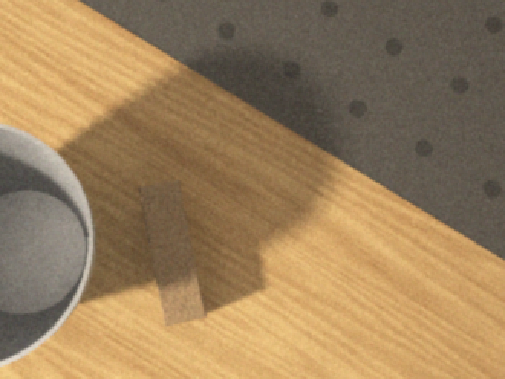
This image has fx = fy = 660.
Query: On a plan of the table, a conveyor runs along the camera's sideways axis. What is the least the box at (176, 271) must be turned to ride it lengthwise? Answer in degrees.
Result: 78 degrees.
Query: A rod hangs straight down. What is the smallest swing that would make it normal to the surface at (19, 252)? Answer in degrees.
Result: 0 degrees.
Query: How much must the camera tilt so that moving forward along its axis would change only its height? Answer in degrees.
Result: 9 degrees.
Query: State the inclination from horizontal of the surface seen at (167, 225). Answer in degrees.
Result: 0 degrees.
